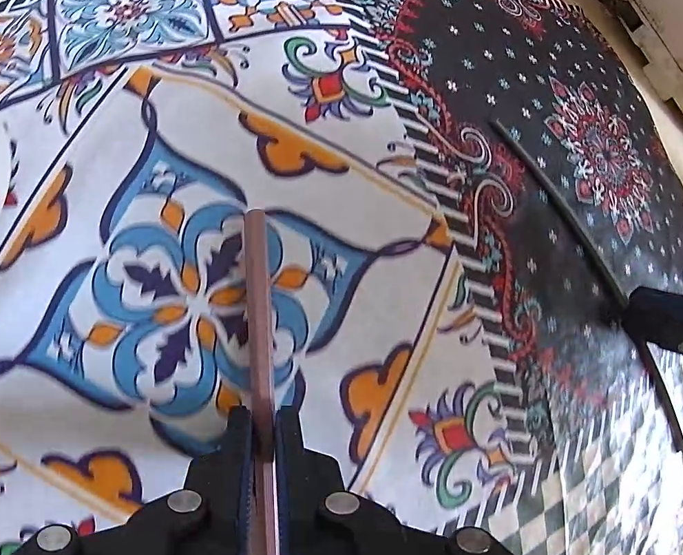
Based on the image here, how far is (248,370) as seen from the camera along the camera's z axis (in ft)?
0.412

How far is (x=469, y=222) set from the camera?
165mm

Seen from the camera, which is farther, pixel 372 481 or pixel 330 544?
pixel 372 481

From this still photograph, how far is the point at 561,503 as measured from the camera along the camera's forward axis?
153mm

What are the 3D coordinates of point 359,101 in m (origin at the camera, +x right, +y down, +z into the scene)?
(0.009, -0.072, 0.163)

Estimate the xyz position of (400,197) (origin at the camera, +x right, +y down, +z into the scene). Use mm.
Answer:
(23, -30, 157)

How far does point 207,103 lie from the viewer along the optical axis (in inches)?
5.59

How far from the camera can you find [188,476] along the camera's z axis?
3.26 inches

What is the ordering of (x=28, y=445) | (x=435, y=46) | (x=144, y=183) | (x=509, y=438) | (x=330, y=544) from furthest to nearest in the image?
(x=435, y=46) → (x=509, y=438) → (x=144, y=183) → (x=28, y=445) → (x=330, y=544)

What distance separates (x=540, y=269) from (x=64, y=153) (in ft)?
0.641

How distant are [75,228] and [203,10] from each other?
0.366 feet

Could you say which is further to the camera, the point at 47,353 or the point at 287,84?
the point at 287,84

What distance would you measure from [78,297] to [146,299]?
2.3 centimetres

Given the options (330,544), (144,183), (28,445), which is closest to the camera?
(330,544)

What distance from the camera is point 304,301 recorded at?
0.448ft

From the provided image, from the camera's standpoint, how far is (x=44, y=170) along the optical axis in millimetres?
118

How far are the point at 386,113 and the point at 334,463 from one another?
13.4 centimetres

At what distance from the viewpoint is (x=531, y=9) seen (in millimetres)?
235

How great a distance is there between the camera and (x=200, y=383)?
0.120 meters

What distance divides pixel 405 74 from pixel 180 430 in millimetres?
170

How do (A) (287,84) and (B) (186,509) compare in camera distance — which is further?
(A) (287,84)

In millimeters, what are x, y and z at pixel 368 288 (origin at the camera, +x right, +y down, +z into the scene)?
(9, 4, 144)

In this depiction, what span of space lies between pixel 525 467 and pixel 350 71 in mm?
178
